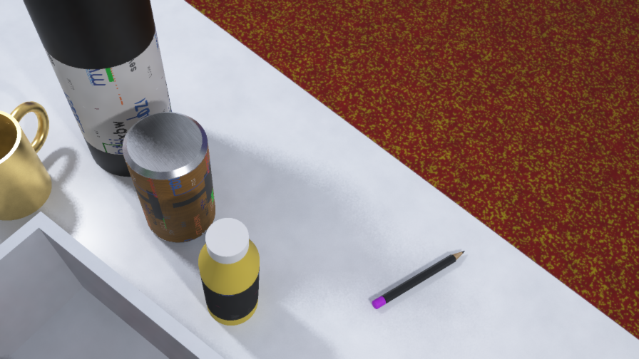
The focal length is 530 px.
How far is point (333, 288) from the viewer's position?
1.632 feet

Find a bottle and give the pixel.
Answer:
[229, 272]

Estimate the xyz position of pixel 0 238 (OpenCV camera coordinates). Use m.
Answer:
(-0.294, 0.055, 0.487)

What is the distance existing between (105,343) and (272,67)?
357 mm

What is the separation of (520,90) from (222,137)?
162.0 centimetres

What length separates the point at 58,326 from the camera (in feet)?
1.474

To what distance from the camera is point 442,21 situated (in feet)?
6.846

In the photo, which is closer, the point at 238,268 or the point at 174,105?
the point at 238,268

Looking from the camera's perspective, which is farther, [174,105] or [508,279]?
[174,105]

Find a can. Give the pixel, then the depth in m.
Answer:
[172,174], 0.406 m

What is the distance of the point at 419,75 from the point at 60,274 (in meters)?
1.657

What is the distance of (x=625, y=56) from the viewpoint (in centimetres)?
209.5

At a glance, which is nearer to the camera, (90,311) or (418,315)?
(90,311)

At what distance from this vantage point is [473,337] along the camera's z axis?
1.598 feet

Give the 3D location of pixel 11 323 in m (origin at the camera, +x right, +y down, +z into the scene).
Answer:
(-0.238, 0.111, 0.408)

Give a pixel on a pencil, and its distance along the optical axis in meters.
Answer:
[416,280], 0.503 meters

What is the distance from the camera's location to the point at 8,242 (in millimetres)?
363

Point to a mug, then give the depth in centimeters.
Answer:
(22, 164), 45.9 centimeters

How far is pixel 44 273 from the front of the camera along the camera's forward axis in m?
0.408

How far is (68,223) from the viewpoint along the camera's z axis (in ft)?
1.650

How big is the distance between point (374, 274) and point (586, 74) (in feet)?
6.083
